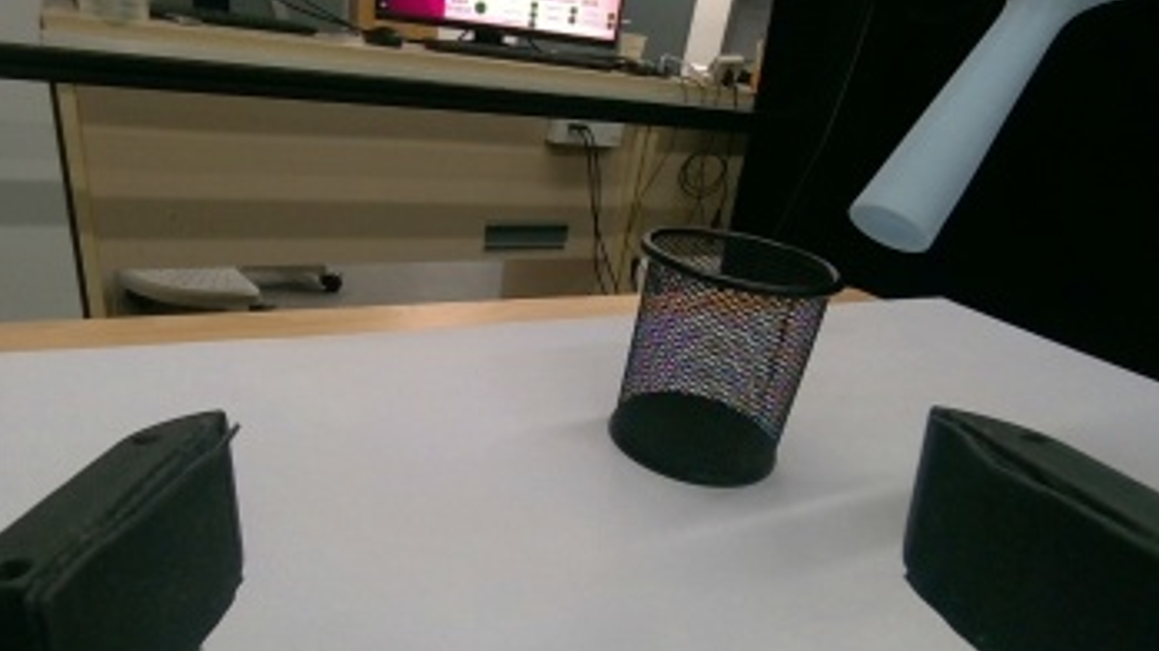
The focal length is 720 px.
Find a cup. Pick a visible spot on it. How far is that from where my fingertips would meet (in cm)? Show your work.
Where the fingertips would meet: at (554, 442), depth ≈ 11.4 cm
Cup: at (718, 350), depth ≈ 30.5 cm
Ahead = object depth - fingertip depth = 30.5 - 11.4 = 19.1 cm
Right of the fingertips ≈ 8.6 cm
Down from the fingertips ≈ -2.6 cm
Distance = √(ahead² + right² + down²) = √(19.1² + 8.6² + (-2.6)²) = 21.1 cm
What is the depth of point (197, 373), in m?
0.371
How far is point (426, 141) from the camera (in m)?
1.445
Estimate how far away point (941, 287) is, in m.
1.120
